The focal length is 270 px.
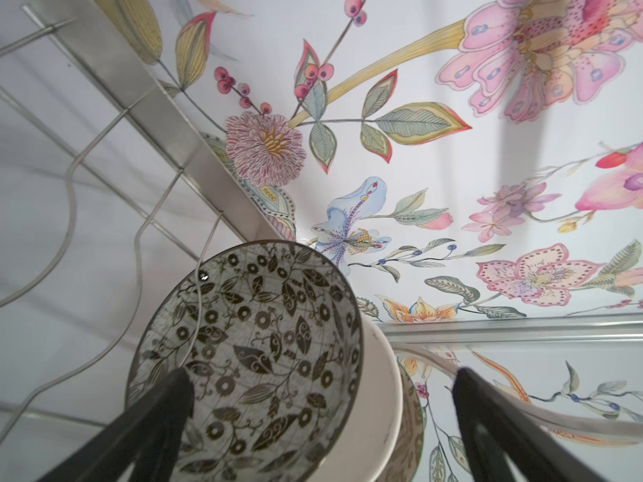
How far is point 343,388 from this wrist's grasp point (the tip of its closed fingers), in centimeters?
3.3

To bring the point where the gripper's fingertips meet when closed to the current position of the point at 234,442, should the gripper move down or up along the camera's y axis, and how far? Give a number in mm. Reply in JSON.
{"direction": "down", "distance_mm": 46}

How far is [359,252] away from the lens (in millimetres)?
424

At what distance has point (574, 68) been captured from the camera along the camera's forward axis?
0.203 metres

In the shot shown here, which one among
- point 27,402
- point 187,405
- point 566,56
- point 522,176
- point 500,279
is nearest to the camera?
point 187,405

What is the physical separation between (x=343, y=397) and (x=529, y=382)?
1.741 feet

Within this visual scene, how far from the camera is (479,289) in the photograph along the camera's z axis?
458 mm

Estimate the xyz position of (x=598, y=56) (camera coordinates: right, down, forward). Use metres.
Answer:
(0.206, -0.128, 0.195)

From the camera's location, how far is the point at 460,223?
0.348 m

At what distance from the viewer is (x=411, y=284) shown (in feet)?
1.569

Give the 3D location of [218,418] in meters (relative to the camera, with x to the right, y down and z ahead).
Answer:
(-0.055, 0.088, 0.146)

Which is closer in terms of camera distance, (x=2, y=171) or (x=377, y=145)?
(x=2, y=171)

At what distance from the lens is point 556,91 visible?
8.53 inches

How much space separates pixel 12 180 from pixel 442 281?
488 millimetres

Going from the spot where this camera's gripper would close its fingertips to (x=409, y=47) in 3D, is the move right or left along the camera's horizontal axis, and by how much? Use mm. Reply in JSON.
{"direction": "right", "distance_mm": 67}

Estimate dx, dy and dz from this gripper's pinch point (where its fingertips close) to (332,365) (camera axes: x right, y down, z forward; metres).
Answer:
(0.006, 0.014, 0.049)

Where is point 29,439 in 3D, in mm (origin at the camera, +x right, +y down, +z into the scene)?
(-123, 78, 117)

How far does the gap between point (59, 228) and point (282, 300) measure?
0.401 feet

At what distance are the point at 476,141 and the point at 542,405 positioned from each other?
1.489 ft

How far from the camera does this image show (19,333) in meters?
0.117

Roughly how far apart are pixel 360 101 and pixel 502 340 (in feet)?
1.648

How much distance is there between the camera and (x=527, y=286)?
43.2cm

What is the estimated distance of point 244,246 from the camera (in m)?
0.170

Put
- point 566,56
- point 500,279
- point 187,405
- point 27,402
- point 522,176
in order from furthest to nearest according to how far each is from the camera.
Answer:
1. point 500,279
2. point 522,176
3. point 566,56
4. point 27,402
5. point 187,405

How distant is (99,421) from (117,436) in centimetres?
10.5

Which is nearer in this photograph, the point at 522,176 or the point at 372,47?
the point at 372,47
